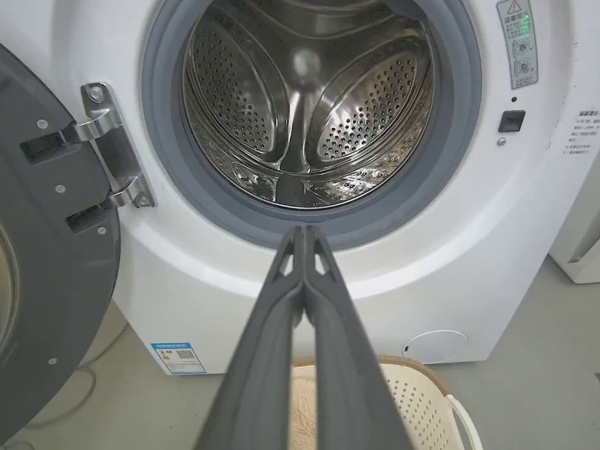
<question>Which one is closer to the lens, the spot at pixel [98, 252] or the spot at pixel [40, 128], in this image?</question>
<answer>the spot at pixel [40, 128]</answer>
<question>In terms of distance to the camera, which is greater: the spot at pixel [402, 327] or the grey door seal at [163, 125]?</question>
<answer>the spot at pixel [402, 327]</answer>
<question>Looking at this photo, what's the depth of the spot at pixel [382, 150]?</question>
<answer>~40.0 cm</answer>
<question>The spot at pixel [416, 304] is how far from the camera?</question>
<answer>~44.8 cm</answer>
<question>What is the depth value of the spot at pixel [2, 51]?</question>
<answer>~22.3 cm</answer>
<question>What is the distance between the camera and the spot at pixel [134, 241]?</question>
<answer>~38.4 cm</answer>
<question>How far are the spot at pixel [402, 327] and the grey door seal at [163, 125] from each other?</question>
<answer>~43.9 cm</answer>
